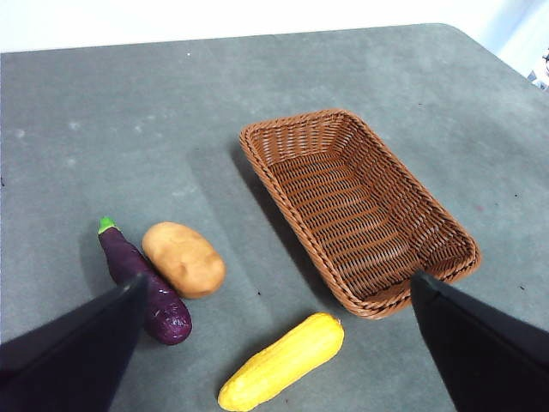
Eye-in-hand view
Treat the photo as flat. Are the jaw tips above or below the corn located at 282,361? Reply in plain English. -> In the photo, the jaw tips are above the corn located at 282,361.
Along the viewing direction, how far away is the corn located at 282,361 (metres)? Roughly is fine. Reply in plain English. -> The scene depth at the corn located at 282,361 is 0.35 m.
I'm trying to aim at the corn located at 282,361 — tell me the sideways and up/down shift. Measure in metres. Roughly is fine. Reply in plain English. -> Lining the jaws up with the corn located at 282,361 requires a translation of 0.00 m right and 0.18 m down.
